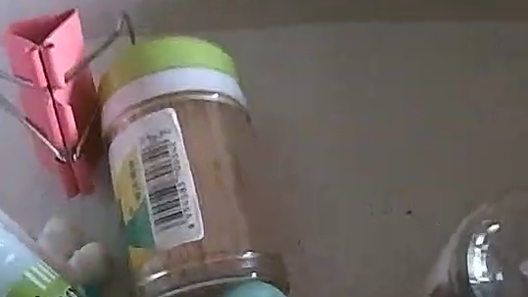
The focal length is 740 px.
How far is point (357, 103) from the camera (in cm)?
25.7
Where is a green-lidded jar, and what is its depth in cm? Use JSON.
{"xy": [174, 111], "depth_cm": 20.8}
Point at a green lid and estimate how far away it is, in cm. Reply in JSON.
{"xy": [159, 53], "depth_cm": 21.5}
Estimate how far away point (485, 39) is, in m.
0.27
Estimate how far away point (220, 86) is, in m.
0.22
